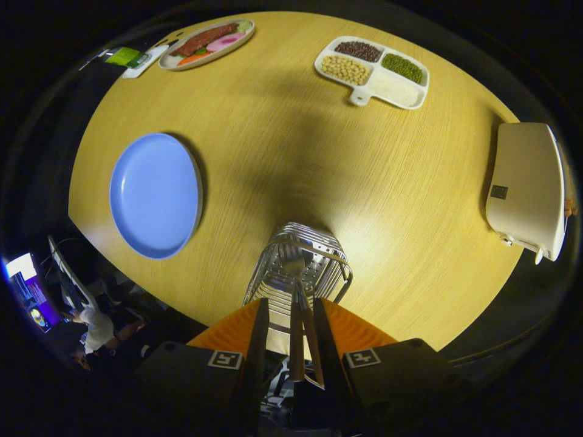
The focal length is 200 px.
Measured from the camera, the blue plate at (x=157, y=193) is 26 centimetres away.
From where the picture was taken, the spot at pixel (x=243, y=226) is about 25 centimetres away.
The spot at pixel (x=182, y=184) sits 25 centimetres from the camera.
